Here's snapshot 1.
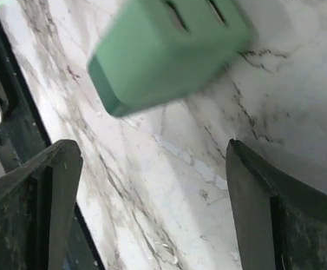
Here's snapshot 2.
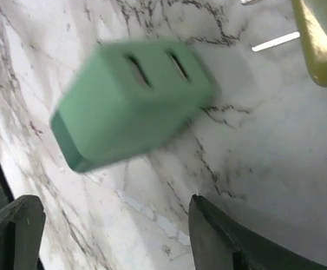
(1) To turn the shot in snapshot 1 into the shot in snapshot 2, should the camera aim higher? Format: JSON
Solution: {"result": "yes"}
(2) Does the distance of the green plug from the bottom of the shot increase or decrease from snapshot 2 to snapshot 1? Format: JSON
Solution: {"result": "increase"}
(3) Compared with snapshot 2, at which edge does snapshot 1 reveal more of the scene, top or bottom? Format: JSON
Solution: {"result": "bottom"}
